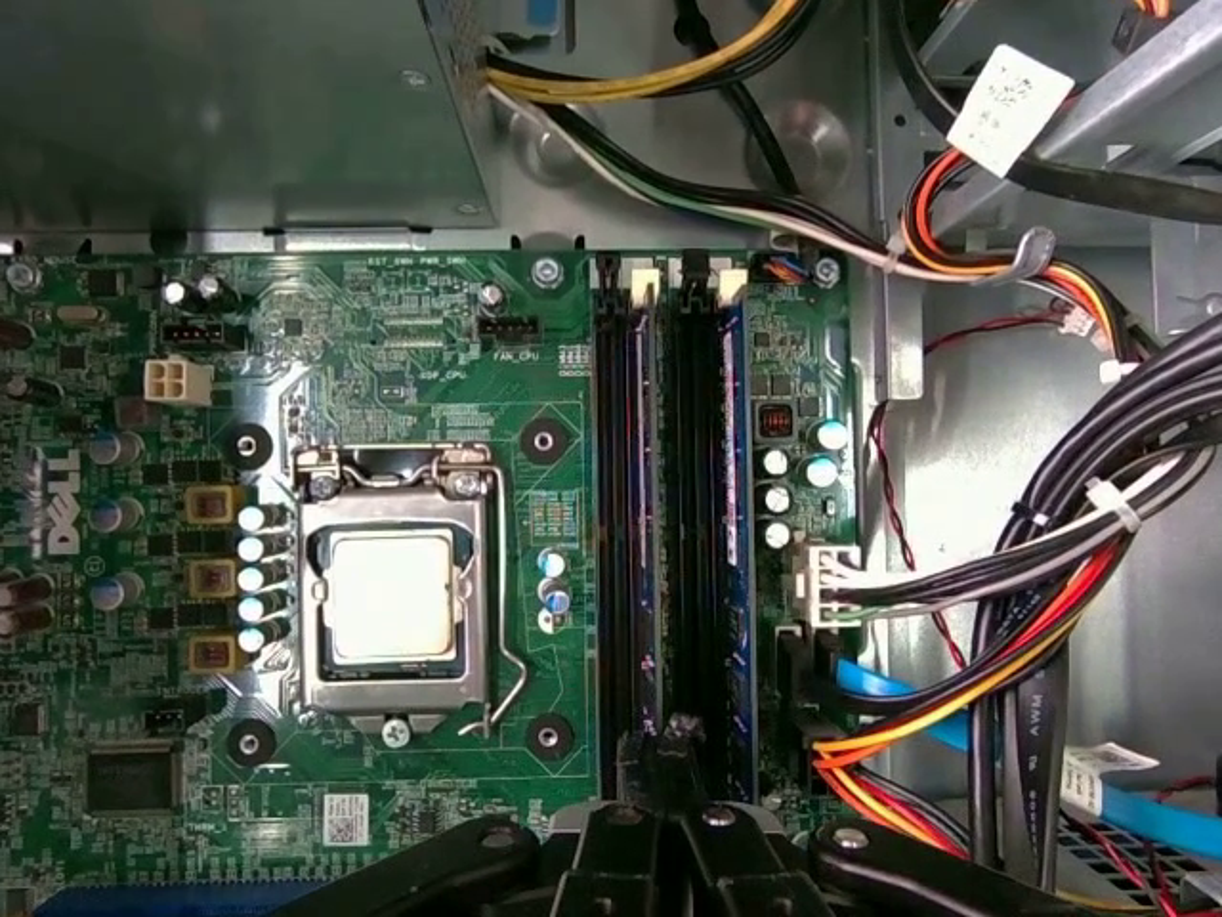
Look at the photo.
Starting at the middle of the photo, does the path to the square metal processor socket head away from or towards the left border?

towards

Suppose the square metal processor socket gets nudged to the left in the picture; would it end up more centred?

no

